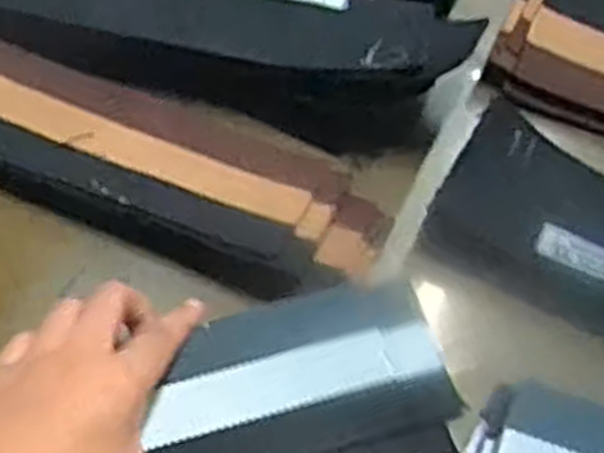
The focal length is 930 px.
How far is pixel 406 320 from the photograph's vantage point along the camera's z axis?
47.1 centimetres

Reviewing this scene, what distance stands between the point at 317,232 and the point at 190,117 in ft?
0.355

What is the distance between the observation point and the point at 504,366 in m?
0.469

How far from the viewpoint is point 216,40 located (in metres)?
0.534

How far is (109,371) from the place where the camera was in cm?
36.8

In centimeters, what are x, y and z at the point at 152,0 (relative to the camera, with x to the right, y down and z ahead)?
(-8.7, -13.0, 54.7)

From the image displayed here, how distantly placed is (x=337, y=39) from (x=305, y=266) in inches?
5.44

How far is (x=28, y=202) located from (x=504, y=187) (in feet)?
0.825

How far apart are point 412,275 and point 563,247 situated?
0.079 meters

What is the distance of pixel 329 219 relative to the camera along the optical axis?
18.96 inches

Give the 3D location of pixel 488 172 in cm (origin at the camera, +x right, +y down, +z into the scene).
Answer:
(9.7, -2.8, 49.9)

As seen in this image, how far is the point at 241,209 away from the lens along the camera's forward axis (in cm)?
48.3

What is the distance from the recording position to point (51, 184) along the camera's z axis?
479 mm

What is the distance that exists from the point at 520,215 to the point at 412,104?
0.275 ft

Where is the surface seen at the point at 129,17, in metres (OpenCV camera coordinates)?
(-0.100, -0.120, 0.543)

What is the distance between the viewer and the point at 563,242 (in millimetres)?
486

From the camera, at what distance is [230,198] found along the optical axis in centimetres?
48.6

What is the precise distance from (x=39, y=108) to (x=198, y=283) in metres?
0.135
